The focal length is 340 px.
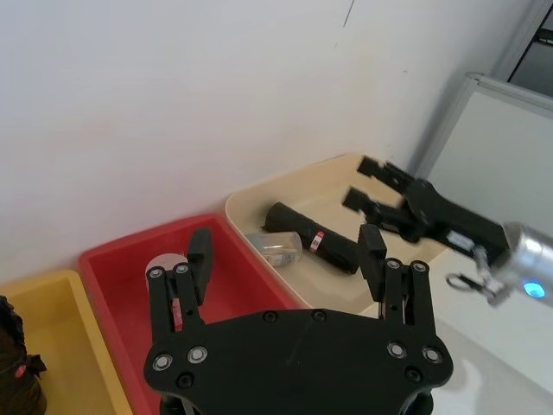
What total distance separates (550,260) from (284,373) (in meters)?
0.285

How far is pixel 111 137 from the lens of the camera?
13.06 inches

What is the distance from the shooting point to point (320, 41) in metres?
0.440

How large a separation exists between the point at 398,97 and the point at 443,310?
0.401 m

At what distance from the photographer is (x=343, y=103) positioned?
1.826ft

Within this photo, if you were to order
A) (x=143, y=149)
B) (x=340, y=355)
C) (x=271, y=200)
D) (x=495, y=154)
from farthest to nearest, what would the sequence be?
(x=495, y=154)
(x=271, y=200)
(x=143, y=149)
(x=340, y=355)

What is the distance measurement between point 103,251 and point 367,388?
0.372 metres

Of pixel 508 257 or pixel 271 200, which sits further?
pixel 271 200

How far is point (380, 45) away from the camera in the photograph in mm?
525

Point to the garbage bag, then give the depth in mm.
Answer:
(315, 239), 531 mm

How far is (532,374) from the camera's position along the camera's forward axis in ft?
1.490

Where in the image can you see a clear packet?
(276, 246)

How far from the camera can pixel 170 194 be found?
428 mm

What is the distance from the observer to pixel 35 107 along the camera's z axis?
272 mm

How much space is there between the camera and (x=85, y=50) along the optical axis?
10.80 inches

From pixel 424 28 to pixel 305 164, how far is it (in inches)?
12.13

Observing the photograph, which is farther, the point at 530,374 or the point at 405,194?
the point at 530,374

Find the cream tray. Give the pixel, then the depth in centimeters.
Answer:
(258, 197), 55.3 centimeters

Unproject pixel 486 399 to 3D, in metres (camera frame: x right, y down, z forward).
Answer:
(0.260, 0.236, 0.416)

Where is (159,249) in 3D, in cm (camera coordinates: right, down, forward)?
(-15.0, 5.3, 43.9)
